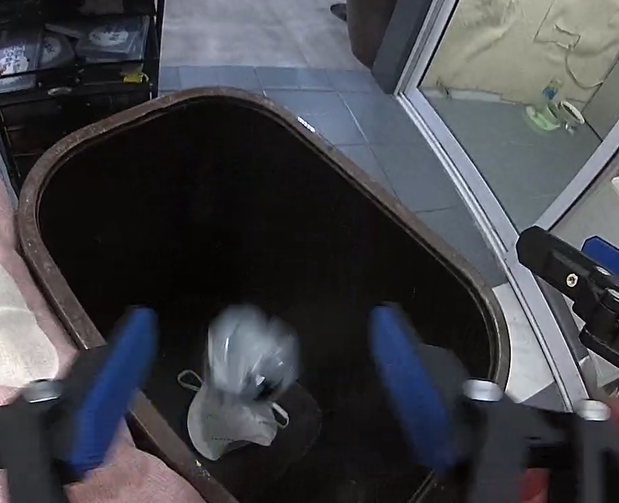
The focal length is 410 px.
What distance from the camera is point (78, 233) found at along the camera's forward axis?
265 millimetres

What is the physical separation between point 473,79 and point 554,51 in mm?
548

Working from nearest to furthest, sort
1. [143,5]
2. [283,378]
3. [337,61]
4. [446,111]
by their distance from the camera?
[283,378]
[143,5]
[446,111]
[337,61]

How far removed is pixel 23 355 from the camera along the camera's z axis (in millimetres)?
124

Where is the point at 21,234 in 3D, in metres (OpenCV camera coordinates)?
(-0.155, -0.005, 0.182)

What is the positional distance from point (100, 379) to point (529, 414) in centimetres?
9.2

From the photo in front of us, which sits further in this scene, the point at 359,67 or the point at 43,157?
the point at 359,67

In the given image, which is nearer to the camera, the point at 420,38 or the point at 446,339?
the point at 446,339

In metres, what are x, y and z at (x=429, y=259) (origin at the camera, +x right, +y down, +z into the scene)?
(0.082, 0.007, 0.272)

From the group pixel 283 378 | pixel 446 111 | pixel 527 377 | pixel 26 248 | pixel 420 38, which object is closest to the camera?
pixel 26 248

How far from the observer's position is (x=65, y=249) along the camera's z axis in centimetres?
25.3

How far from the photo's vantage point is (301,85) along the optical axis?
4.928 feet

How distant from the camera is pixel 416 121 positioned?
59.89 inches

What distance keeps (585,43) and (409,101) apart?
1153 mm

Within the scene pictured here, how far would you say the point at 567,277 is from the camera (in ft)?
0.464

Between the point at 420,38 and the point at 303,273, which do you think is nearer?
the point at 303,273

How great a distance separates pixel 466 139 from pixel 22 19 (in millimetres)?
1434

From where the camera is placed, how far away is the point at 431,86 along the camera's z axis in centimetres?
153.7

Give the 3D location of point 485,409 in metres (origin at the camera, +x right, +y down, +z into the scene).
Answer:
(0.036, 0.033, 0.074)

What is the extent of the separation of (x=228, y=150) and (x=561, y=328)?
1132 millimetres

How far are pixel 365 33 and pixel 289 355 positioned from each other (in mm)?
1817

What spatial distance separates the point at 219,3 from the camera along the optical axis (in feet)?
6.687

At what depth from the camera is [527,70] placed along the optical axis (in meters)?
1.629
